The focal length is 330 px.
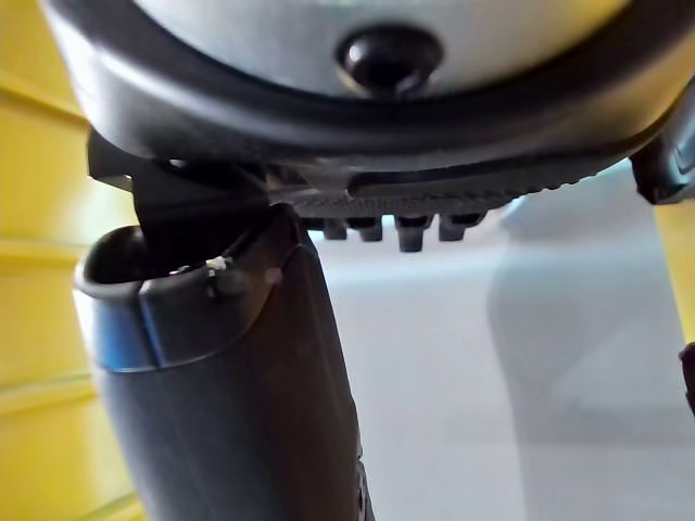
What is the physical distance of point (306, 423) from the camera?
6.9cm

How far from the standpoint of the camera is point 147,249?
69 mm

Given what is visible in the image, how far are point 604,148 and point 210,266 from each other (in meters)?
0.072

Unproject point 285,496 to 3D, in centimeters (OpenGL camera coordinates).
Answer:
(-1.4, -4.7, -6.8)

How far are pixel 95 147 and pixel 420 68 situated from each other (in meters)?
0.070

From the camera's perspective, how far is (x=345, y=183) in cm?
7.0

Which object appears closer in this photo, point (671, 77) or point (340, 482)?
point (671, 77)

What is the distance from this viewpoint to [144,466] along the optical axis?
0.062 m

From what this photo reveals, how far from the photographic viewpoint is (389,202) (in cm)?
8.3

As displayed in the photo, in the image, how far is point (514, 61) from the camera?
0.160 feet

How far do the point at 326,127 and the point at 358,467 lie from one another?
0.088m

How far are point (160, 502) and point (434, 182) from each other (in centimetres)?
8.6

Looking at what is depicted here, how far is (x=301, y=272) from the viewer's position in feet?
0.234

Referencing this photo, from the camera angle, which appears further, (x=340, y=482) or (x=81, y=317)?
(x=340, y=482)

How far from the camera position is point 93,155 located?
0.072m

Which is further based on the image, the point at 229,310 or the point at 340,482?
the point at 340,482

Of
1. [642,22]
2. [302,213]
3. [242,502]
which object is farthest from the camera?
[302,213]

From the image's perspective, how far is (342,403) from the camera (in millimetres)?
83

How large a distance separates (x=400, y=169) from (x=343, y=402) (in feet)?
0.193

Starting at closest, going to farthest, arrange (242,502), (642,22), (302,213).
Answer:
1. (642,22)
2. (242,502)
3. (302,213)

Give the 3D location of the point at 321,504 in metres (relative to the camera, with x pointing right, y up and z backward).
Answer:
(-0.008, -0.056, -0.078)

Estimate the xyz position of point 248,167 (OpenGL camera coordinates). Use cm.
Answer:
(-2.1, 1.9, -6.4)

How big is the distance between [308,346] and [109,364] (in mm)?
35
